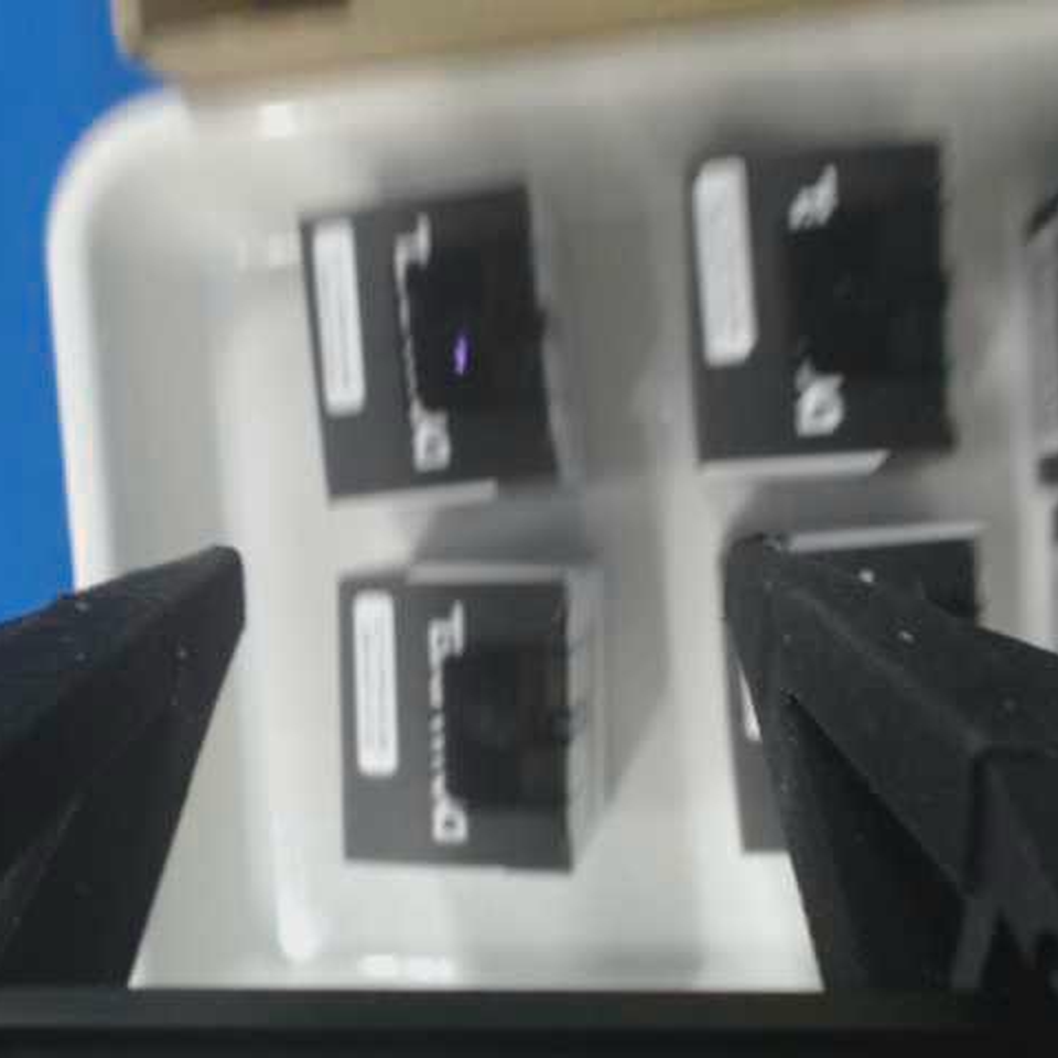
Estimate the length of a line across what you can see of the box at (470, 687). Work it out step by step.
Real span ≈ 5.8 cm
Edge pixels: (469, 567), (473, 864)
Span in the image = √((473 - 469)² + (864 - 567)²) = 297 px
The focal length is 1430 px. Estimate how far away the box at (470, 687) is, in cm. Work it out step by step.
Distance = focal length × real span / span in the image = 1430 × 5.8 / 297 = 27.9 cm
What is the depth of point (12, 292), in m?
0.352
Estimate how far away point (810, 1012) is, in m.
0.073
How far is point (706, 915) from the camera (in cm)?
32.6
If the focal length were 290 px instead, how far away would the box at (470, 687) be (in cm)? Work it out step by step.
Distance = focal length × real span / span in the image = 290 × 5.8 / 297 = 5.7 cm
